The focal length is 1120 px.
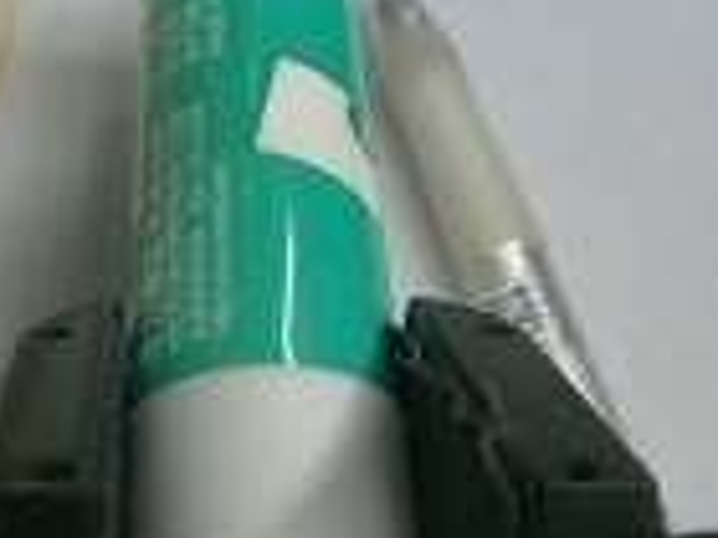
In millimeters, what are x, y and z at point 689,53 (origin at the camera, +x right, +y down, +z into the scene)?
(54, -36, 203)

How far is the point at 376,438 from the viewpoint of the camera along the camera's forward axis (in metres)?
0.09

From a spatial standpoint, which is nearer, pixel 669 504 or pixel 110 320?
pixel 110 320

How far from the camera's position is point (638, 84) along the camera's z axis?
194mm

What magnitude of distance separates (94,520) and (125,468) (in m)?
0.02

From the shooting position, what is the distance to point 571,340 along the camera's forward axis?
0.15 meters

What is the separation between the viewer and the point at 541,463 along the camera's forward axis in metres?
0.07

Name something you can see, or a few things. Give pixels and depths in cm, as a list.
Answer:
- glue stick [253,228]: 8.8 cm

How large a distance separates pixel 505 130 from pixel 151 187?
9.0 centimetres

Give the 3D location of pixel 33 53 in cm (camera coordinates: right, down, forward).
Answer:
(-4.5, -2.9, 15.0)

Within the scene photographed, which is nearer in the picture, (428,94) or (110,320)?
(110,320)

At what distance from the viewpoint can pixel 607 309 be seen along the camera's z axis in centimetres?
16.2

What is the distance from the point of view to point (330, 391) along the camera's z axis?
8.4cm

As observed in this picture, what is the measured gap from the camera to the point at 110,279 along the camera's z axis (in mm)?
134

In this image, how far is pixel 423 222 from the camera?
0.518 feet

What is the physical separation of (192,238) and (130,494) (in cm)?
2.1

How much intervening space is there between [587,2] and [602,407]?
0.268 feet
